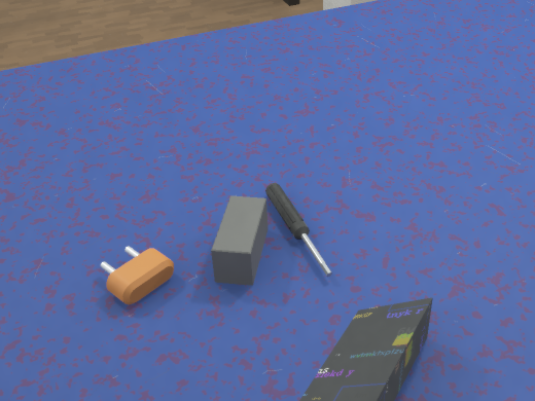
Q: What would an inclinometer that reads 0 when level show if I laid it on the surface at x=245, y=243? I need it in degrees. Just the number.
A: 0
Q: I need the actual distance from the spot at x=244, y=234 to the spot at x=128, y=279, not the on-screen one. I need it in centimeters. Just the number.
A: 7.6
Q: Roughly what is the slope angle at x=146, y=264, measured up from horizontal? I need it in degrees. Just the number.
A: 1
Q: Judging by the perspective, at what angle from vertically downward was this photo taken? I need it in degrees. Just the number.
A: 51
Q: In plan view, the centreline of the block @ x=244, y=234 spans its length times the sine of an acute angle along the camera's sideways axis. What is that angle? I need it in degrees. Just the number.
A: 12
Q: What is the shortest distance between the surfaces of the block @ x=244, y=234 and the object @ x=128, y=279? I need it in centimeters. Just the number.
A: 2.7
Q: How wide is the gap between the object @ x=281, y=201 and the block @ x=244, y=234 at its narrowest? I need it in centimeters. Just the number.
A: 1.1
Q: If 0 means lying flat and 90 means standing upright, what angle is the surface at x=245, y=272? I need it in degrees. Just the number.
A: 90
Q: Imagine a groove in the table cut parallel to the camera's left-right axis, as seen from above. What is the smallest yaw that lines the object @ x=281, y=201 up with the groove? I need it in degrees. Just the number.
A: 68
